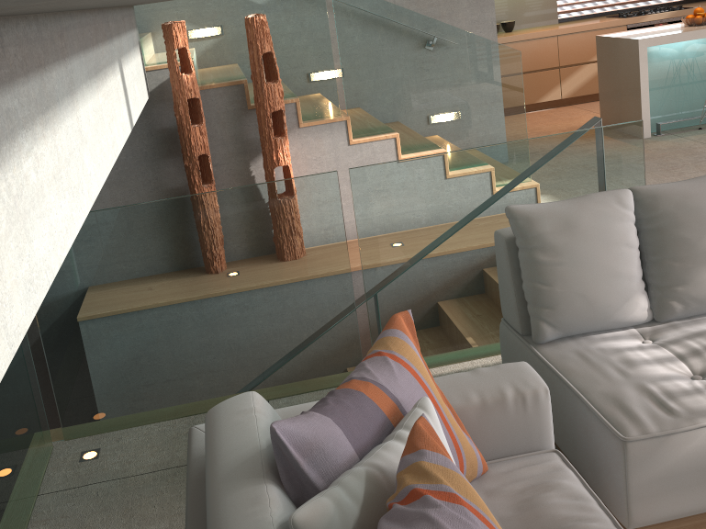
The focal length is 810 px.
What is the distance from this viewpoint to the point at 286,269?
3.50 meters

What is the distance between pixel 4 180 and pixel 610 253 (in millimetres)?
2144

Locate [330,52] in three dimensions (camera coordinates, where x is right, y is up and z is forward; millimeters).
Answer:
(-146, 1414, 5317)

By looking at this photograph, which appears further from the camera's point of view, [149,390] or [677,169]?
[677,169]

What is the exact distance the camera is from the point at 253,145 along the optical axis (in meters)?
5.34

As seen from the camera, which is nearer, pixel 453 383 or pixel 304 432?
pixel 304 432

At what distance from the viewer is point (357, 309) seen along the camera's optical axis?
5242 mm

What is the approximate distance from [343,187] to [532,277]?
276 centimetres

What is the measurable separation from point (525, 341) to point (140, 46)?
127 inches

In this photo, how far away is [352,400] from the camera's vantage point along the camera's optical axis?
6.31 ft

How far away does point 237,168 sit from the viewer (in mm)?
5364

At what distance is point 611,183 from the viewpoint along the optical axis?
3648mm

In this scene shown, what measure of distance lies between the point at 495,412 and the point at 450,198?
1.38 metres

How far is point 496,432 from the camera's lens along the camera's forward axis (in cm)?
235

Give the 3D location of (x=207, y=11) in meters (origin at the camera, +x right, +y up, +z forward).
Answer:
(-0.95, 1.63, 5.09)

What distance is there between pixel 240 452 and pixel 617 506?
1231mm

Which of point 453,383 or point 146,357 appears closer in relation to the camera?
point 453,383

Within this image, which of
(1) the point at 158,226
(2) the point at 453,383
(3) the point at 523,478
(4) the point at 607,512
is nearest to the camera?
(4) the point at 607,512

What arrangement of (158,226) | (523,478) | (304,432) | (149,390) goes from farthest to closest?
(149,390) > (158,226) > (523,478) > (304,432)

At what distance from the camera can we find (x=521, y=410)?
2.35m

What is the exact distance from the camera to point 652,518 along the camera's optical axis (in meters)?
2.47

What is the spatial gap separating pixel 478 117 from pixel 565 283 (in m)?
2.94

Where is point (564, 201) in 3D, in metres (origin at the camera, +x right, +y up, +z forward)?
(0.77, 0.23, 2.98)
